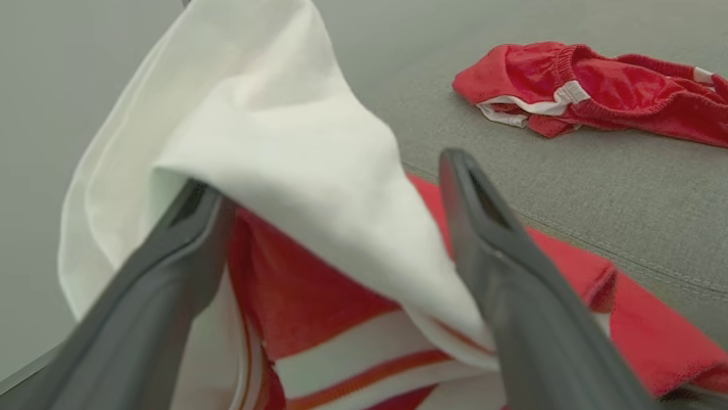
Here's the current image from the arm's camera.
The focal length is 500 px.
What's the distance from my viewpoint to pixel (51, 102)? -> 621 mm.
Where along the depth axis is pixel (400, 1), counting from the camera? -> 991 mm.
Which sits in front relative to the camera, pixel (663, 276) or pixel (14, 39)? -> Pixel (663, 276).
need distance pixel (530, 99) to pixel (51, 102) -> 596 mm.
